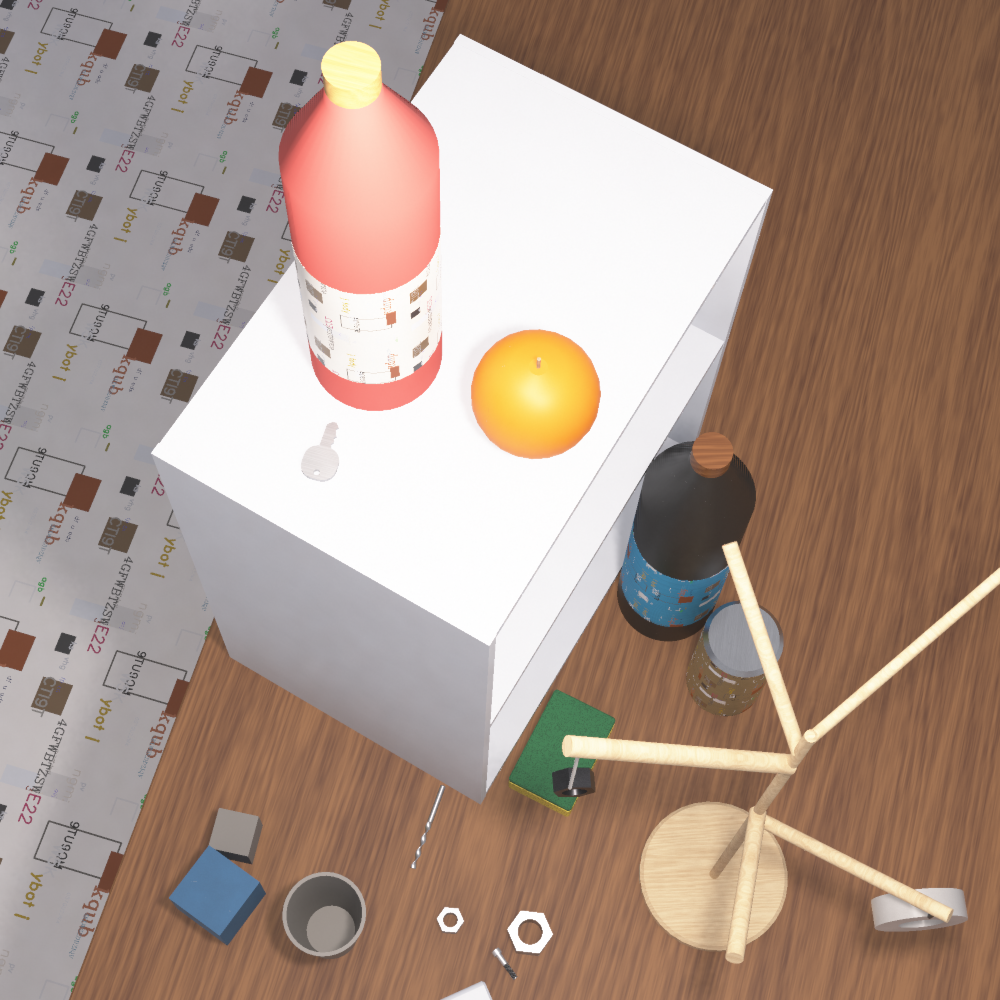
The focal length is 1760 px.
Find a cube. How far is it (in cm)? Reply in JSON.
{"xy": [236, 835], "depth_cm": 144.8}
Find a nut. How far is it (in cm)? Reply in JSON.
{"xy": [579, 782], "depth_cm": 116.1}
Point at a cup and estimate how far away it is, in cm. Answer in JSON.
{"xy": [324, 915], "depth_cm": 145.4}
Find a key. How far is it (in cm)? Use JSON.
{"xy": [322, 457], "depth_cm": 114.3}
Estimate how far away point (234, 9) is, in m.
2.721
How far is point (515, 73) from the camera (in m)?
1.267
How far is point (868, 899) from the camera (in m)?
1.474
